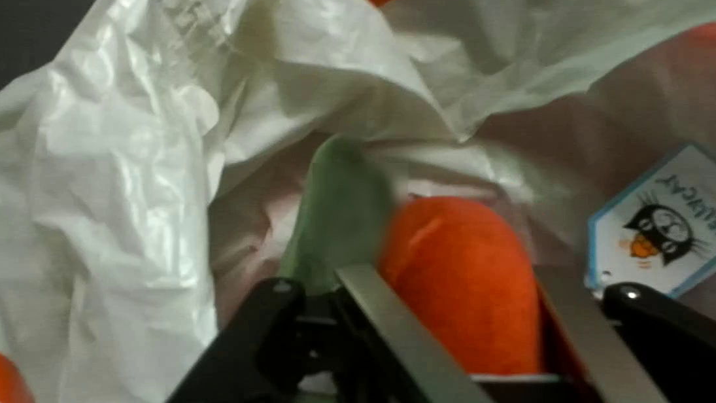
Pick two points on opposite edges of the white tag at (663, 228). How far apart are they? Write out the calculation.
Actual size: about 3.7 cm
Endpoints: (630, 185), (703, 279)
Size in pixels = sqrt((703 - 630)^2 + (279 - 185)^2) = 119 px
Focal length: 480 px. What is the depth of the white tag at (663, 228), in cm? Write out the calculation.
Distance = focal length * actual size / size in pixels = 480 * 3.7 / 119 = 14.9 cm
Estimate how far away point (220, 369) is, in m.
0.093
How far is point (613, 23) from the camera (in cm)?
14.8
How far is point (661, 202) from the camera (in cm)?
15.6
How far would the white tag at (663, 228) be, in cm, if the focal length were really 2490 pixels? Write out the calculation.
Distance = focal length * actual size / size in pixels = 2490 * 3.7 / 119 = 77.4 cm
